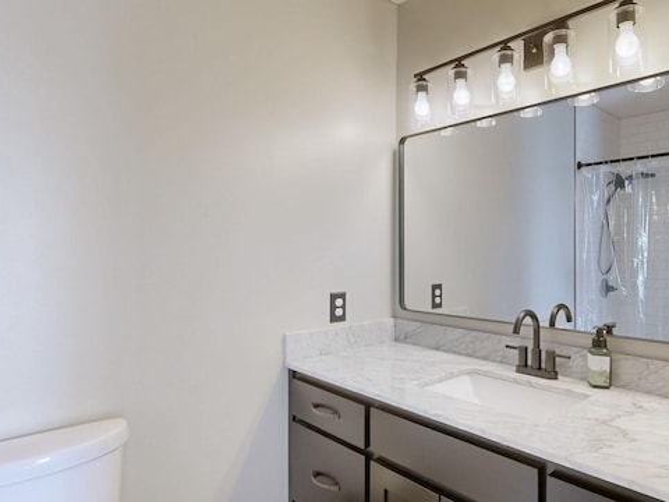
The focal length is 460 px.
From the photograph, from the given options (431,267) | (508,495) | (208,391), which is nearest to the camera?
(508,495)

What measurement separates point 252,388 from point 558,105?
1518mm

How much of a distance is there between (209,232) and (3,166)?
588 millimetres

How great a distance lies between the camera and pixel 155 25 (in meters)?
1.53

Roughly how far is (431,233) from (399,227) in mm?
178

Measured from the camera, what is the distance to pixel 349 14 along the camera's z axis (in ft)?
6.63

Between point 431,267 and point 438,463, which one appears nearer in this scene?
point 438,463

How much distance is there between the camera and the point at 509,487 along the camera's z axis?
3.53ft

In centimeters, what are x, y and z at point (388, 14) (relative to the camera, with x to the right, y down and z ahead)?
(26, -113, 217)

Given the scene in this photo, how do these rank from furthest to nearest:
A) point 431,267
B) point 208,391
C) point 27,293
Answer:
1. point 431,267
2. point 208,391
3. point 27,293

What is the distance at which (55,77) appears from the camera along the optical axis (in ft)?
4.49

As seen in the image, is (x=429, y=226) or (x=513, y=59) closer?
(x=513, y=59)

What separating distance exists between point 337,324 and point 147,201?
90 centimetres

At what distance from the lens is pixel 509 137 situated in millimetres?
1771

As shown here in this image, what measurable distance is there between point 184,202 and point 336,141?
0.71 m

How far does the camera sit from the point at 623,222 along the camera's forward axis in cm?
143

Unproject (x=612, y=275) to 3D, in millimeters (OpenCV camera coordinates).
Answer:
(922, 81, 1451)

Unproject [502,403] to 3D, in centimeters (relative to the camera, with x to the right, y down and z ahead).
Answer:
(58, 53, 155)

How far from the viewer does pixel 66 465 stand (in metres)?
1.22

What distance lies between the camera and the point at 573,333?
1.53 m

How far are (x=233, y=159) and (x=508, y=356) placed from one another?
127 cm

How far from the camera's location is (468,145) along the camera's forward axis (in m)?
1.91
